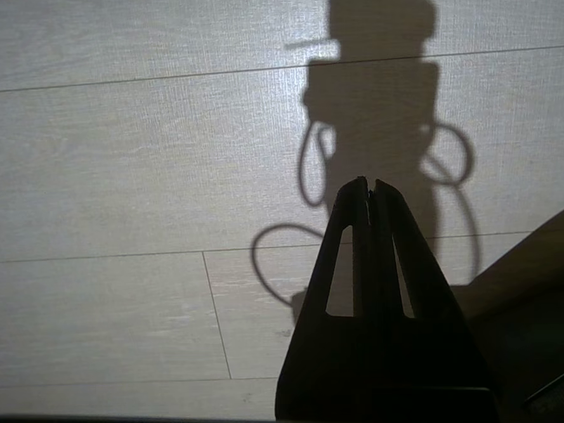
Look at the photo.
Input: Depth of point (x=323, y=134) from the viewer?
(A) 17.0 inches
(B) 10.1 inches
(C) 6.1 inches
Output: A
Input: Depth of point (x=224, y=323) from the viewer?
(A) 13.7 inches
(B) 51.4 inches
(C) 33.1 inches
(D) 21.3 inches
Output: D
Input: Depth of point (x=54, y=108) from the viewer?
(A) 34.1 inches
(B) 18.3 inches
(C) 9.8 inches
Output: B
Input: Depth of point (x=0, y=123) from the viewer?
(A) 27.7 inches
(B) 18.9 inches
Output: B
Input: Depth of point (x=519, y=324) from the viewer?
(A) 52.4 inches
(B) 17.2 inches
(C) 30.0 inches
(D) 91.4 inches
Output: B
